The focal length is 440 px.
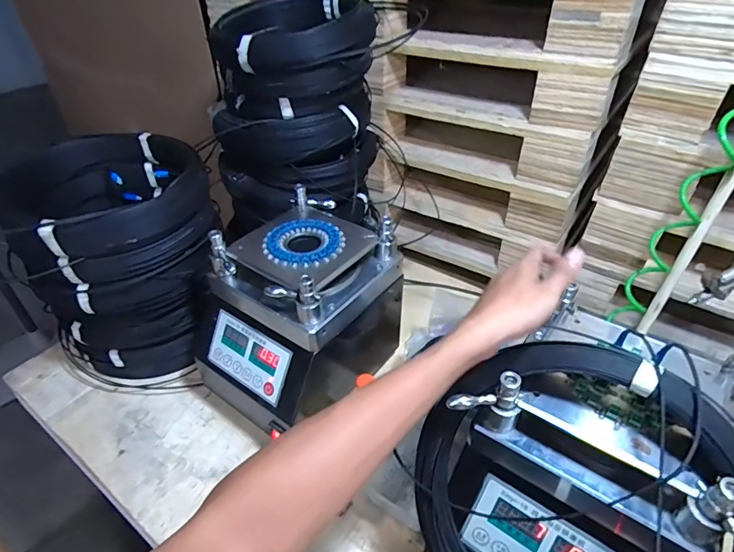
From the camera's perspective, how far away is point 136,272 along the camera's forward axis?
25.46 inches

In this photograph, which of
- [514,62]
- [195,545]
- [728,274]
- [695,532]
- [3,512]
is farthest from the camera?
[3,512]

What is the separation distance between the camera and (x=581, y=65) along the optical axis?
783 millimetres

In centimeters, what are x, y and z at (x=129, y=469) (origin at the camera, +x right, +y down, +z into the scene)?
(-37.1, 30.2, 66.4)

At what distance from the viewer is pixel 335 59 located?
798 millimetres

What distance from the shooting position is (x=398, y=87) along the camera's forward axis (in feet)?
3.463

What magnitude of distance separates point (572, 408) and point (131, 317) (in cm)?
65.0

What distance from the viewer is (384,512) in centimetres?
59.3

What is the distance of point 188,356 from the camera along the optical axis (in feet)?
2.572

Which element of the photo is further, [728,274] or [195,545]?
[728,274]

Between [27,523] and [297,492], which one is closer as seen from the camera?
[297,492]

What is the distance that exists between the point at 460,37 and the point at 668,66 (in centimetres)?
37.9

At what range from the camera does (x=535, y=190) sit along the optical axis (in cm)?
92.2

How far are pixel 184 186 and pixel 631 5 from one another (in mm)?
732

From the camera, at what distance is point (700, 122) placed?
70.7cm

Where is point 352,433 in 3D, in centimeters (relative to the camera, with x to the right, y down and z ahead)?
(-1.1, 12.2, 33.2)

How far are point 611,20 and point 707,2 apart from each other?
12.2 cm

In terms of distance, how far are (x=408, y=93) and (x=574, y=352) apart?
789mm

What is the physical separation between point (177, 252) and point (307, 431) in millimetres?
467

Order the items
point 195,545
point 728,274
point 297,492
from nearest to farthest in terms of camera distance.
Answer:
point 195,545, point 297,492, point 728,274

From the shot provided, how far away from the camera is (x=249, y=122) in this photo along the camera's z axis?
2.766ft

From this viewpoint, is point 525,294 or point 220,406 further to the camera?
point 220,406

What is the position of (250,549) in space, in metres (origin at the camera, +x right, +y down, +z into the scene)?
(-0.077, 0.180, 0.279)
